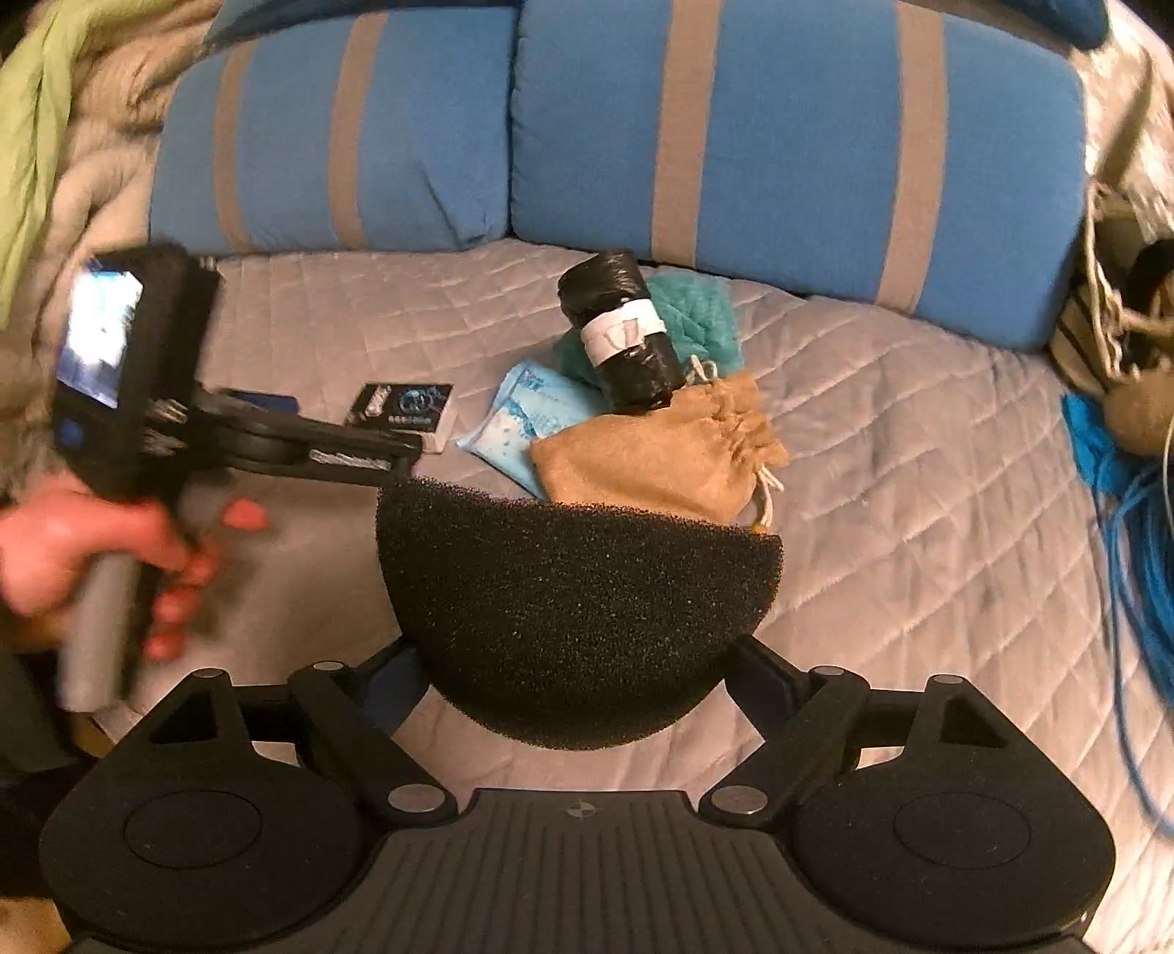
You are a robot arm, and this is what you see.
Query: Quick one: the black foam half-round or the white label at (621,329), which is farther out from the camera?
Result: white label
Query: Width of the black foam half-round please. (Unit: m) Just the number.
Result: 0.084
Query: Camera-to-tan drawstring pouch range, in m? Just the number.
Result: 0.280
